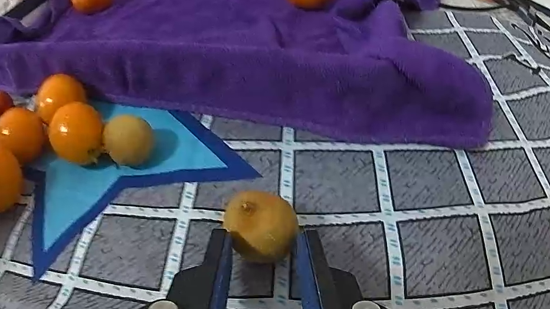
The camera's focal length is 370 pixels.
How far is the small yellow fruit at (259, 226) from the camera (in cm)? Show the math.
True size ≈ 2.4 cm
Opposite edges: (252, 261), (267, 192)
Size in the image = √((267 - 252)² + (261 - 192)²) = 71 px
Depth = focal length × true size / size in the image = 370 × 2.4 / 71 = 12.5 cm
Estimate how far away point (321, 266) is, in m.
0.095
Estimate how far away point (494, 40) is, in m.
0.222
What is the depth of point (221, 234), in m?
0.113
